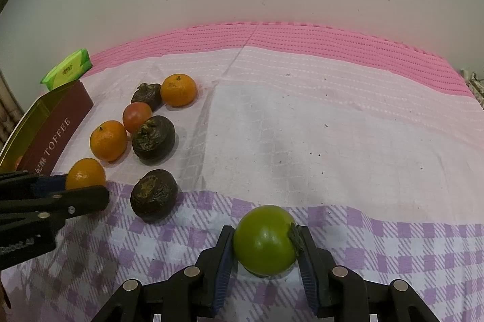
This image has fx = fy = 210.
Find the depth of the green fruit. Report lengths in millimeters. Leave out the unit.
93

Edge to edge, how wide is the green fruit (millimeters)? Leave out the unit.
29

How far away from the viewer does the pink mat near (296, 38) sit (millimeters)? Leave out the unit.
299

